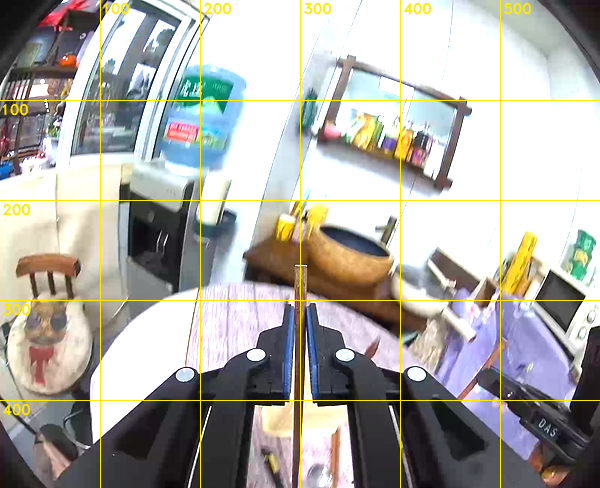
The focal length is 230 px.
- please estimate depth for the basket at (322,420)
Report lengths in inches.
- 11.0 in
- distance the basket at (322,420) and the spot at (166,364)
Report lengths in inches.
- 11.4 in
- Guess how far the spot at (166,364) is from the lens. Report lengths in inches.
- 13.2 in
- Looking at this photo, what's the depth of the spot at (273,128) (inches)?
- 30.9 in
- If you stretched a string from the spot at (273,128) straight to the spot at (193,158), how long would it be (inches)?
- 12.6 in
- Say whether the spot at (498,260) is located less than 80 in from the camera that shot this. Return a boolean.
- true
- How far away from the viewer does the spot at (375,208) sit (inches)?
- 45.3 in
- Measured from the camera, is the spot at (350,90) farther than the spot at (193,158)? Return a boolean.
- true
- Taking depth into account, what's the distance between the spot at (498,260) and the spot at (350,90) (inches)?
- 51.8 in
